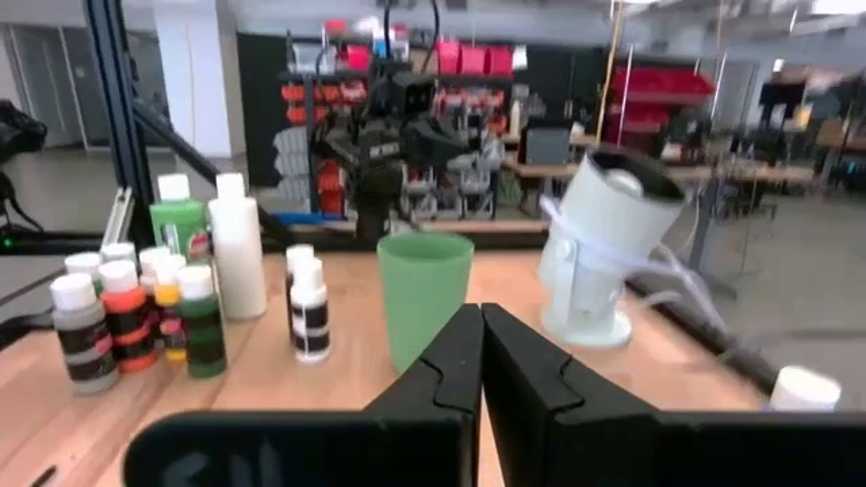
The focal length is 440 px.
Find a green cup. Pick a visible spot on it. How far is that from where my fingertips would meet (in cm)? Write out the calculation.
Where the fingertips would meet: at (478, 322), depth ≈ 10.9 cm
Green cup: at (416, 292), depth ≈ 36.6 cm
Forward = object depth − fingertip depth = 36.6 − 10.9 = 25.7 cm
Right of the fingertips ≈ -2.7 cm
Down from the fingertips ≈ 1.9 cm
Distance = √(forward² + right² + down²) = √(25.7² + (-2.7)² + 1.9²) = 25.9 cm
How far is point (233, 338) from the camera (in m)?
0.469
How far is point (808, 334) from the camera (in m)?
2.093
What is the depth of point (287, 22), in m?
4.079
